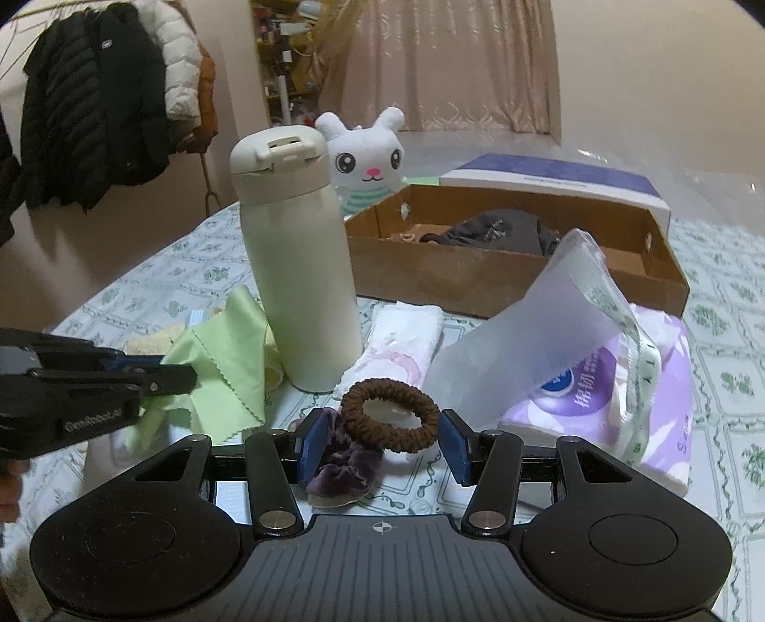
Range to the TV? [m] can't see any TV
Find a cardboard box and give the pixel. <431, 278>
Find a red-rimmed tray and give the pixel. can't see any red-rimmed tray
Where in the image can you see the purple tissue pack? <598, 397>
Estimate the distance between the camera and the tall cream bottle. [m] 0.209
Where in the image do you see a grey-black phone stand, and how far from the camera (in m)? grey-black phone stand not found
